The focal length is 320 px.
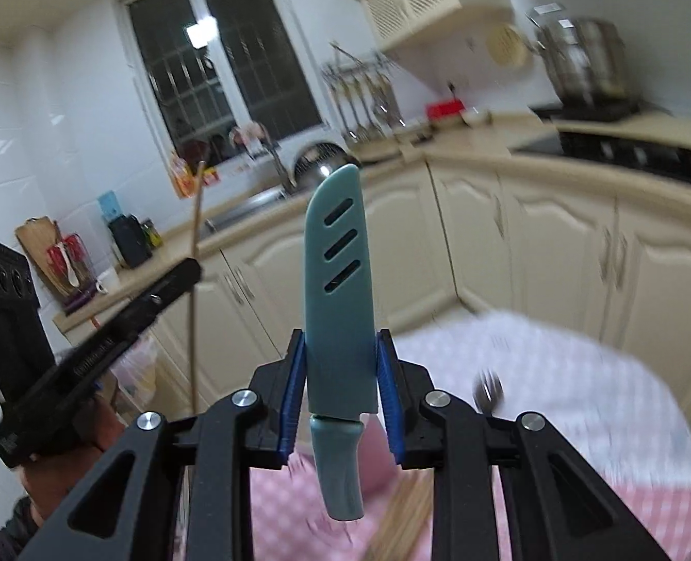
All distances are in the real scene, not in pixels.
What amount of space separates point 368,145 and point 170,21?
1399 mm

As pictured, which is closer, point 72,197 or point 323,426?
point 323,426

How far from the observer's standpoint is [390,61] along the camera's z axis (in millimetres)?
1483

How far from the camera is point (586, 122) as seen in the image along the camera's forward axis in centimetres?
55.7

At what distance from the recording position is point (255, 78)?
1.418 meters

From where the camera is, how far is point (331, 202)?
125 mm

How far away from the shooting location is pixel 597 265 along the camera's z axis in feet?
1.981

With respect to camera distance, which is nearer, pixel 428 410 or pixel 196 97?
pixel 428 410

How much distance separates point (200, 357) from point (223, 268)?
0.423m

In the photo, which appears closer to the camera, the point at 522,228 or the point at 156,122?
the point at 522,228

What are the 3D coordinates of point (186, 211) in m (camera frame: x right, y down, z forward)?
(-0.837, -0.354, 1.506)

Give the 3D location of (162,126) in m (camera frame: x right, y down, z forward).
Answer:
(-0.991, -0.814, 1.361)

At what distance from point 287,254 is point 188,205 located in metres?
0.757

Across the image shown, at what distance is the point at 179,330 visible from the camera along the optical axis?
3.741 feet

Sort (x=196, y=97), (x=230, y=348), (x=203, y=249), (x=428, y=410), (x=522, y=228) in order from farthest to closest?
(x=196, y=97)
(x=230, y=348)
(x=203, y=249)
(x=522, y=228)
(x=428, y=410)

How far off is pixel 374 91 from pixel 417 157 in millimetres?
680

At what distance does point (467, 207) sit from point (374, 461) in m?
1.016

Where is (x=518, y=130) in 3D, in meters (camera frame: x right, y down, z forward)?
(0.694, -0.585, 1.030)

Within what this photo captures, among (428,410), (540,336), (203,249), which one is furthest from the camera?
(203,249)

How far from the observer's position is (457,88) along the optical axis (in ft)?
4.881

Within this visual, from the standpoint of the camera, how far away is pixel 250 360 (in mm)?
1292

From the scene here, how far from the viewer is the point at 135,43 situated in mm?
1101

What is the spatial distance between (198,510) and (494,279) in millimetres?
1227
